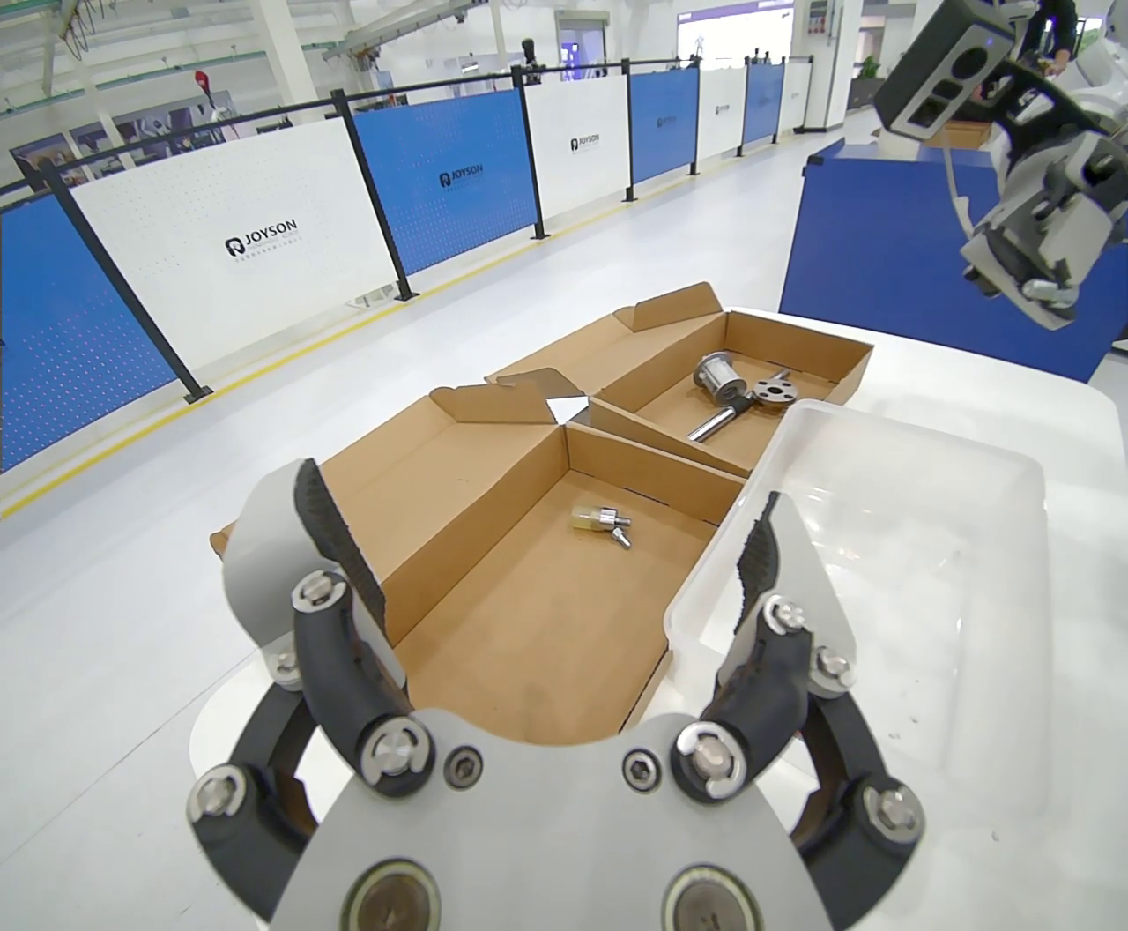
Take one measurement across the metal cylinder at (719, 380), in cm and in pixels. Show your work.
Physical size ~ 7.4 cm
Opposite edges: (705, 357), (733, 402)
Size in pixels = sqrt((733 - 705)**2 + (402 - 357)**2) = 53 px
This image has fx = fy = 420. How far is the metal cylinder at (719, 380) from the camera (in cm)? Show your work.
Distance from the camera = focal length * physical size / size in pixels = 420 * 7.4 / 53 = 58.6 cm
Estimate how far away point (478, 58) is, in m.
4.010
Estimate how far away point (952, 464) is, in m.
0.365
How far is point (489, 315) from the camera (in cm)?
252.4
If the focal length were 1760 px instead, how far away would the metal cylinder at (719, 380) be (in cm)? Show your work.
Distance from the camera = focal length * physical size / size in pixels = 1760 * 7.4 / 53 = 245.7 cm
